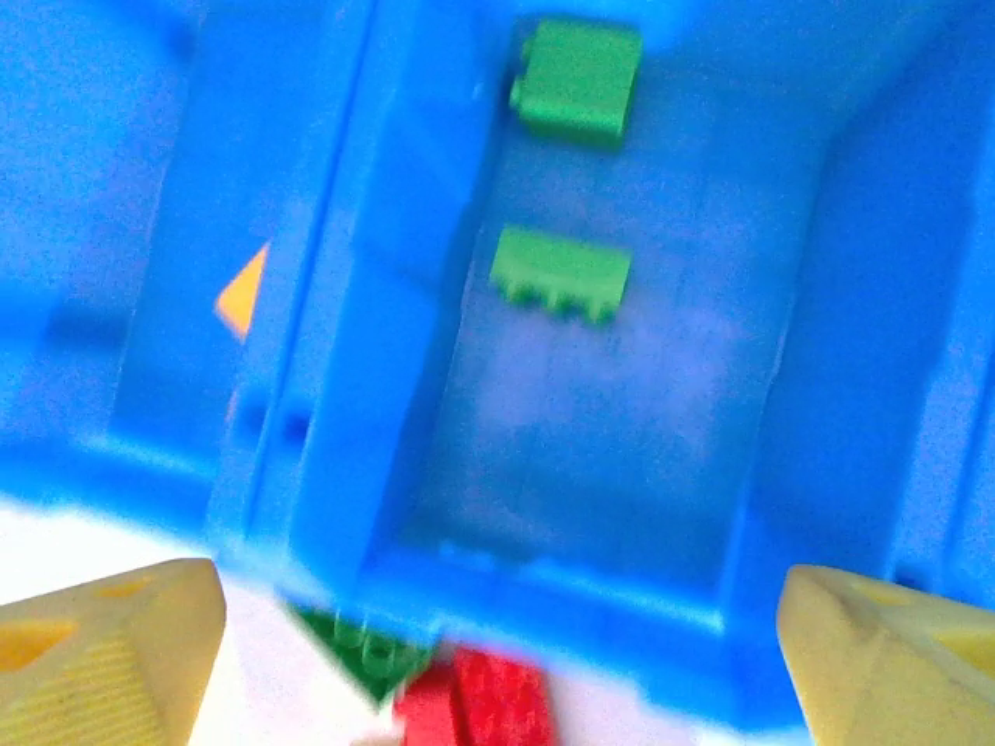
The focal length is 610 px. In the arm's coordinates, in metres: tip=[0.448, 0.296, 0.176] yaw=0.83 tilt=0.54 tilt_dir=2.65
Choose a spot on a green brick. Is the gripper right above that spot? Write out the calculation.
Green brick: at (381, 661)
Going straight down, the gripper lands at: (556, 480)
Gap right in the image ≈ -0.067 m
Gap up in the image ≈ -0.071 m
Image right, in the arm's axes = (cos(yaw), sin(yaw)) = (cos(0.83), sin(0.83)) = (0.675, 0.738)
Image up, in the arm's axes = (-sin(yaw), cos(yaw)) = (-0.738, 0.675)
Move = gap right * image right + gap up * image up = -0.067 * (0.675, 0.738) + (-0.071) * (-0.738, 0.675) = (0.007, -0.097) m
Goal = tip + move = (0.448, 0.296) + (0.007, -0.097) = (0.455, 0.199) m
Length of the move = sqrt(0.007^2 + (-0.097)^2) = 0.097 m
Lined up (within 0.02 m)? 0.097 >= 0.02, so no
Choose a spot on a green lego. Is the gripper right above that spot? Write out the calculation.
Green lego: at (571, 94)
Going straight down, the gripper lands at: (556, 480)
Gap right in the image ≈ 0.007 m
Gap up in the image ≈ 0.141 m
Image right, in the arm's axes = (cos(yaw), sin(yaw)) = (cos(0.83), sin(0.83)) = (0.675, 0.738)
Image up, in the arm's axes = (-sin(yaw), cos(yaw)) = (-0.738, 0.675)
Move = gap right * image right + gap up * image up = 0.007 * (0.675, 0.738) + 0.141 * (-0.738, 0.675) = (-0.099, 0.100) m
Goal = tip + move = (0.448, 0.296) + (-0.099, 0.100) = (0.349, 0.396) m
Length of the move = sqrt((-0.099)^2 + 0.100^2) = 0.141 m
Lined up (within 0.02 m)? 0.141 >= 0.02, so no
